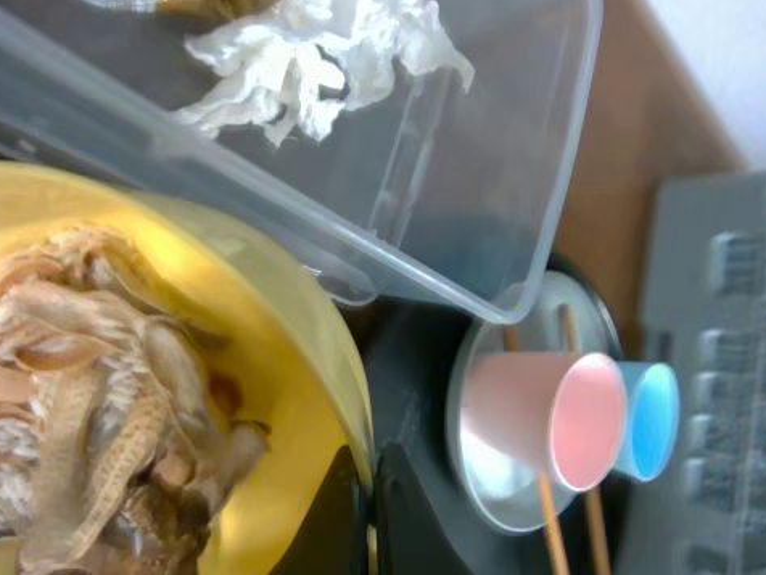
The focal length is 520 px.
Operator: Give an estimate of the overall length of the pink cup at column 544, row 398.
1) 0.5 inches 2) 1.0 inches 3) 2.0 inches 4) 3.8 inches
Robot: 4) 3.8 inches
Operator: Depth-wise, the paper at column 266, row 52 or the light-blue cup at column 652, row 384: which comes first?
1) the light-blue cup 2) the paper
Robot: 2) the paper
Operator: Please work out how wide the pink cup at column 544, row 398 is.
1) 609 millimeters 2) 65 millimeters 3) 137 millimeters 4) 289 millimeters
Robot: 2) 65 millimeters
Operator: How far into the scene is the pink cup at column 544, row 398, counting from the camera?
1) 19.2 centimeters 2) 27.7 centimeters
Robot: 2) 27.7 centimeters
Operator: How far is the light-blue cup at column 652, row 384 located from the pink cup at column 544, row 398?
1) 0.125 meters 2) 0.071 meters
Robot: 1) 0.125 meters
